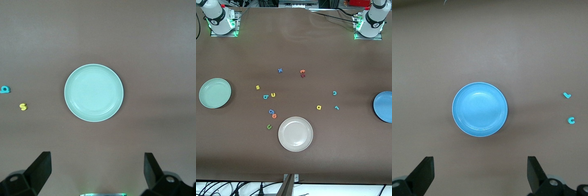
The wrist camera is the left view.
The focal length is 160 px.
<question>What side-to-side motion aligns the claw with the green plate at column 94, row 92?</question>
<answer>Left by 0.039 m.</answer>
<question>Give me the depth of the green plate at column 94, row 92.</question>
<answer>~0.550 m.</answer>
